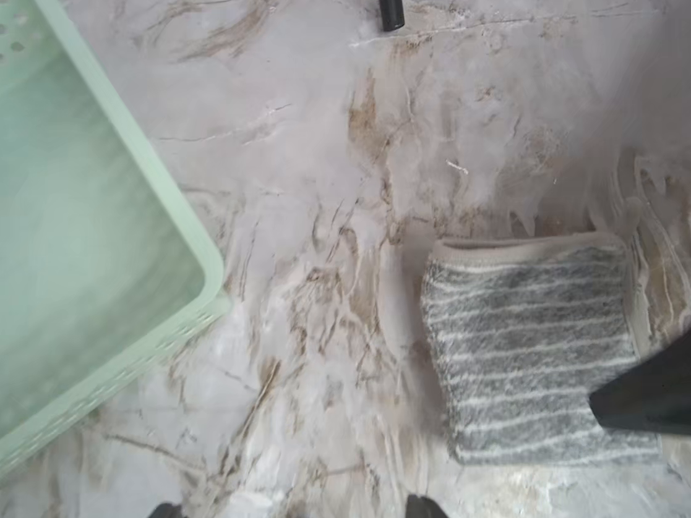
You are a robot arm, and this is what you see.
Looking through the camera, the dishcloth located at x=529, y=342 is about 28.0cm away.
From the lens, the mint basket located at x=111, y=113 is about 20.8cm away.
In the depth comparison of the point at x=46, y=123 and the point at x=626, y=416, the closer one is the point at x=626, y=416.
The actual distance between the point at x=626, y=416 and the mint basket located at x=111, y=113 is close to 27.3cm.
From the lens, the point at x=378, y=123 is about 30.8cm away.
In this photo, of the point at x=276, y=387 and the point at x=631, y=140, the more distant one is the point at x=631, y=140.
